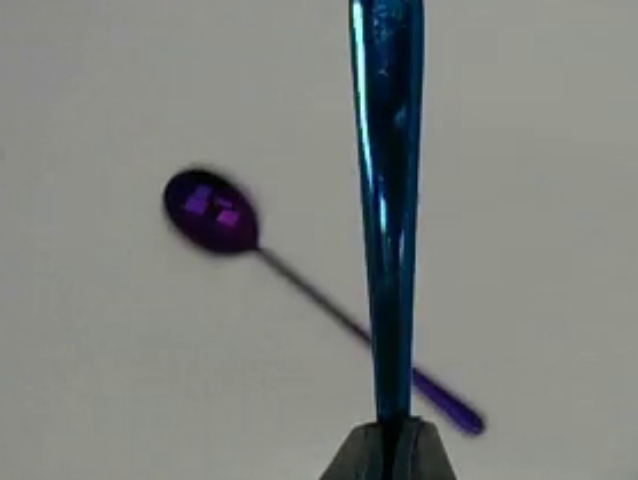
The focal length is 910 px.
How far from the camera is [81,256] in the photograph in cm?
51.0

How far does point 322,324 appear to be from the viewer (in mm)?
437

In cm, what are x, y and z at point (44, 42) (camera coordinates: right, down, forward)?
(-16.8, -12.0, 59.9)

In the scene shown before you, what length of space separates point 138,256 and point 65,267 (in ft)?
0.146

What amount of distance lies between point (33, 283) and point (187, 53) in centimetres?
15.8

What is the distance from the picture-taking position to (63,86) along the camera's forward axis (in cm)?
57.5

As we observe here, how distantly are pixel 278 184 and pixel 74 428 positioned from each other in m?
0.160

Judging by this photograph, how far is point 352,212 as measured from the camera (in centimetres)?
46.0

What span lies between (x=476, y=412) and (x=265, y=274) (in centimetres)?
13.3

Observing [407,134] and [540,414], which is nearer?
[407,134]

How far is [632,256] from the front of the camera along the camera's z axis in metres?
0.395

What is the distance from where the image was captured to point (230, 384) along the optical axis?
440 millimetres

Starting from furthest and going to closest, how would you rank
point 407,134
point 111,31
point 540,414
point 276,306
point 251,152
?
1. point 111,31
2. point 251,152
3. point 276,306
4. point 540,414
5. point 407,134

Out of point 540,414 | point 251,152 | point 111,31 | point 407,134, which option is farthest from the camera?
point 111,31

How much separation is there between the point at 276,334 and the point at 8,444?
5.94 inches

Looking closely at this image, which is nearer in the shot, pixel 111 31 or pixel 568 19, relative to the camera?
pixel 568 19

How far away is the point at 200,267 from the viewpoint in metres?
0.478

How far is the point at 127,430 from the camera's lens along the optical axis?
45.0 centimetres

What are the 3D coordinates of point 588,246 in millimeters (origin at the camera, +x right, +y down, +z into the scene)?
(123, 3, 406)

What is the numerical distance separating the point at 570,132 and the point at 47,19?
34.8 cm

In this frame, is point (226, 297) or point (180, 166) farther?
point (180, 166)

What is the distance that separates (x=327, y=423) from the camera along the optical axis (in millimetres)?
413

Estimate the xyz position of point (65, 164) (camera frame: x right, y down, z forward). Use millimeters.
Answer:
(-143, -42, 545)
